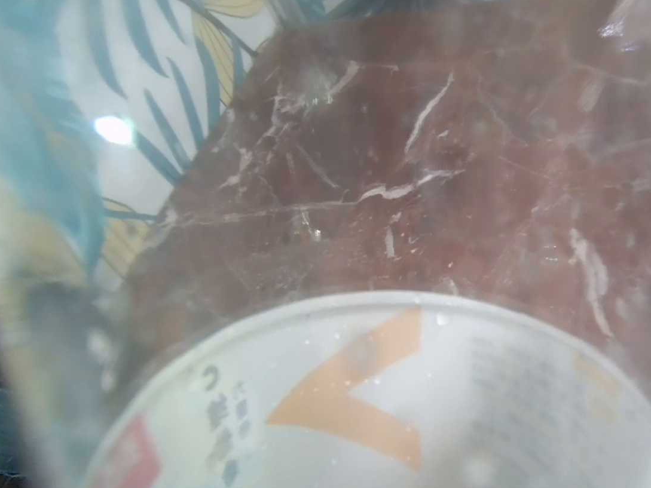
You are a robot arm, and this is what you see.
closest between the spot at column 469, row 132 and the spot at column 142, row 39	spot at column 469, row 132
camera-to-spot at column 224, row 18 distance (cm)	59.2
the spot at column 21, row 435 depth (cm)	31.3
range the spot at column 21, row 435 to the spot at column 224, row 18 (cm)	49.8
distance the spot at column 142, row 39 to the spot at column 469, row 132 (cm)	41.1
